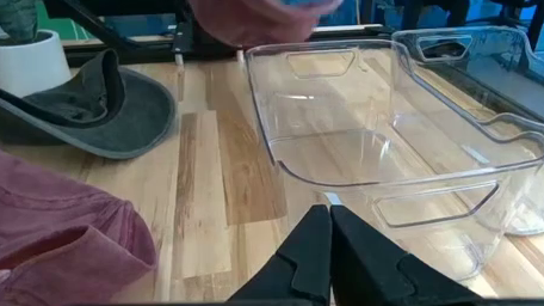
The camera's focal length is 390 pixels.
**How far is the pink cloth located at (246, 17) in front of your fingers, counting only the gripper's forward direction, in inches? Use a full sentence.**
The fingertips would draw level with the pink cloth located at (246, 17) after a forward move of 15.1 in.

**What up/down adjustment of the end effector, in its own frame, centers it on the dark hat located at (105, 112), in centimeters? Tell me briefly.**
Shift 6.3 cm down.

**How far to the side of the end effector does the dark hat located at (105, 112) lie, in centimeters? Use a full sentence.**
The lateral offset of the dark hat located at (105, 112) from the gripper fingertips is 24.3 cm to the left.

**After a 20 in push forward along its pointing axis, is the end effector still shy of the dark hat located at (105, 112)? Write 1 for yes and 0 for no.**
0

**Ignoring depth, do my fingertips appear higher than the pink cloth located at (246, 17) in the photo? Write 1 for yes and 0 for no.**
0.

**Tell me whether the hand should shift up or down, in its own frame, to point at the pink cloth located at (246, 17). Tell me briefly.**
It's up.

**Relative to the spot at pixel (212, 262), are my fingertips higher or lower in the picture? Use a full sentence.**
The fingertips are higher in the picture.

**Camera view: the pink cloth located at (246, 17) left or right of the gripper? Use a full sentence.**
The pink cloth located at (246, 17) lies to the gripper's left.

